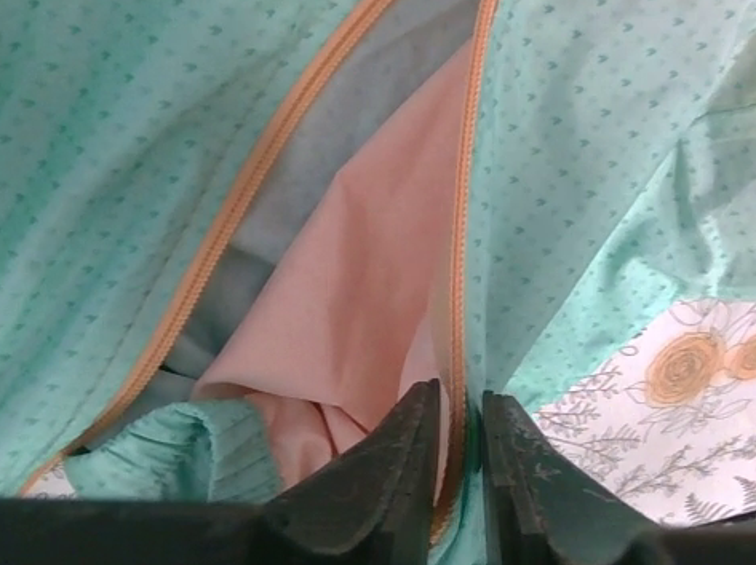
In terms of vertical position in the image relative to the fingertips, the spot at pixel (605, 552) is further down.
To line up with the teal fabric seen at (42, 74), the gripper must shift left.
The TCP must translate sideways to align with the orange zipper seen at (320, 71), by 36 mm left.
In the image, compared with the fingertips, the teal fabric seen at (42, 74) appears higher.
